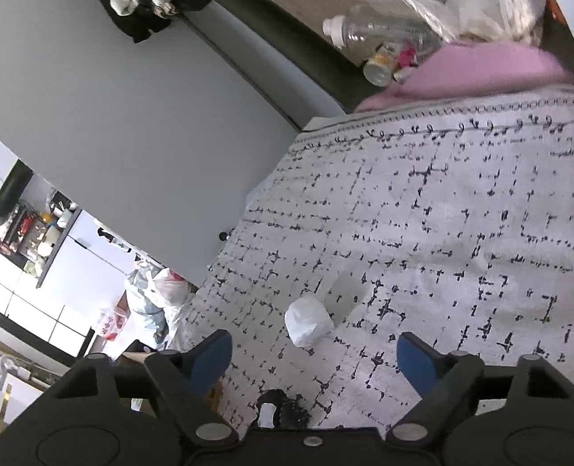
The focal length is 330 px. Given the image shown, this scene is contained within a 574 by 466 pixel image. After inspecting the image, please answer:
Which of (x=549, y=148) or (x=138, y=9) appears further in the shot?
(x=138, y=9)

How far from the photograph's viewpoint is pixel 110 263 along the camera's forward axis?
233.2 centimetres

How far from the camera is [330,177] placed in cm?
44.9

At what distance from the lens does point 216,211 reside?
4.935 feet

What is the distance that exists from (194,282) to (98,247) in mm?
1283

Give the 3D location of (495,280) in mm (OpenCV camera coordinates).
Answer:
(151, 32, 208)

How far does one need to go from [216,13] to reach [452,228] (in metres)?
1.332

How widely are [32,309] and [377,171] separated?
3.256 m

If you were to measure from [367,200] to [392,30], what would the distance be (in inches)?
15.99

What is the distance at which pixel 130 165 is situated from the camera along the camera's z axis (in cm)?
127.3

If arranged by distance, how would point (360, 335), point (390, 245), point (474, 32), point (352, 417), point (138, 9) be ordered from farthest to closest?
point (138, 9)
point (474, 32)
point (390, 245)
point (360, 335)
point (352, 417)

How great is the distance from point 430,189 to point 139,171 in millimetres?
1264

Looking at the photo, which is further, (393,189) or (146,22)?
(146,22)

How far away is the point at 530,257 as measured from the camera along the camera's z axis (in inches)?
7.66

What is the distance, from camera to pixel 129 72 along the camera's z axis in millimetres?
1192

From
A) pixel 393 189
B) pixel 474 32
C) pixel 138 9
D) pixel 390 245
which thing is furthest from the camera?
pixel 138 9

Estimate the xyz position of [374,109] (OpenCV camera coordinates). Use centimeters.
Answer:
(14.0, -20.5, 51.1)

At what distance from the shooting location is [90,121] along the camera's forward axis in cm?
114.5

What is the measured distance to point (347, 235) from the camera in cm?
36.3

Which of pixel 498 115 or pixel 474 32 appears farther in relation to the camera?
pixel 474 32

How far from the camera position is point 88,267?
224.3 cm

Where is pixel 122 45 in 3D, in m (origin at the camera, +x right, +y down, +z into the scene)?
(-0.714, -0.807, 1.141)

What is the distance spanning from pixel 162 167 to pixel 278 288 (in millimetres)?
1134
